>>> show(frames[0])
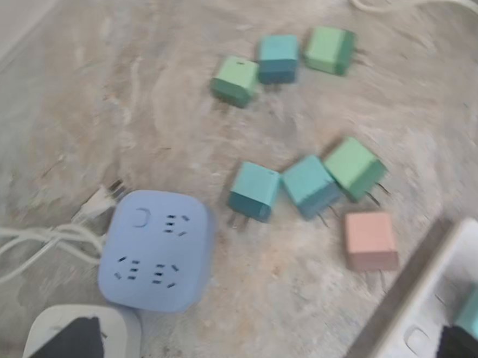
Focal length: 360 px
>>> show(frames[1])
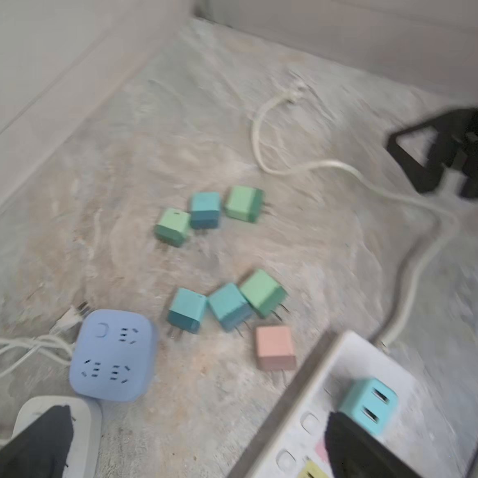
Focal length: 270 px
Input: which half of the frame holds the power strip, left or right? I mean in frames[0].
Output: Right
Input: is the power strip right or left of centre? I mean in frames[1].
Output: Right
